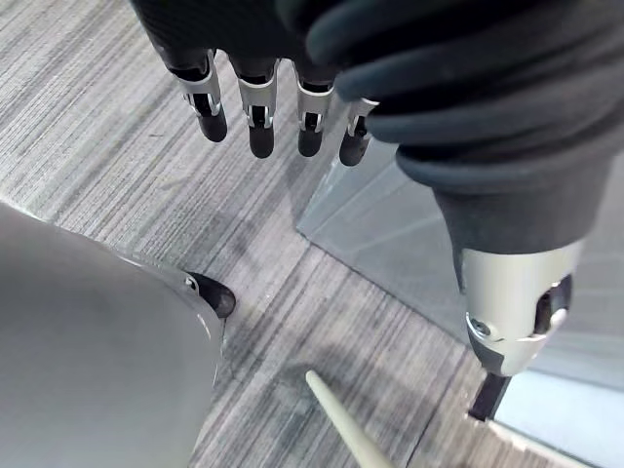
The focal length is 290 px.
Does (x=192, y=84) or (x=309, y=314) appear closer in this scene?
(x=192, y=84)

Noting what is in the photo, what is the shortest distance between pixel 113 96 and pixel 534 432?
1.11 m

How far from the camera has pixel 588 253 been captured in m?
0.25

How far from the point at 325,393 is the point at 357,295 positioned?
200 mm

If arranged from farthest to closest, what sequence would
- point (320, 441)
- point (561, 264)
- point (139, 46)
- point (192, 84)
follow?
point (139, 46)
point (320, 441)
point (192, 84)
point (561, 264)

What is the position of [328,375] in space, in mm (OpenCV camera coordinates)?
(19, 260, 582)

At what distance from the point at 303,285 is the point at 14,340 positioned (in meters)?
0.52

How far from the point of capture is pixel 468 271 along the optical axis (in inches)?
3.15

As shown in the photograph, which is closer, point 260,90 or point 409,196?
point 260,90

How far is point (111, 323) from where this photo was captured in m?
0.17

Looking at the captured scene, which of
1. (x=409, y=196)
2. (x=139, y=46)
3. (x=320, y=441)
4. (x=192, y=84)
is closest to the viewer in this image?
(x=192, y=84)

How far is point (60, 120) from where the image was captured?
0.60 metres

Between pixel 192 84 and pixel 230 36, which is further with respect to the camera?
pixel 192 84

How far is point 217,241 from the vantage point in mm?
605

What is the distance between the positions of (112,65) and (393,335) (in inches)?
33.39

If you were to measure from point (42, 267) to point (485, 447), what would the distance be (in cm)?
78.3

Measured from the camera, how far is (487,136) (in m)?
0.05

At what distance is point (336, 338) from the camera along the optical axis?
60.4 centimetres

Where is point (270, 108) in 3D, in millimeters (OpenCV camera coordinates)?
(-26, -74, 163)

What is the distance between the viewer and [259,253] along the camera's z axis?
61.8 centimetres

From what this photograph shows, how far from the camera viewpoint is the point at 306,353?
584mm

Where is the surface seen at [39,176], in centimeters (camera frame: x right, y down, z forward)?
(-52.9, -12.5, 56.2)

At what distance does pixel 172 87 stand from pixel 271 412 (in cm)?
71.8
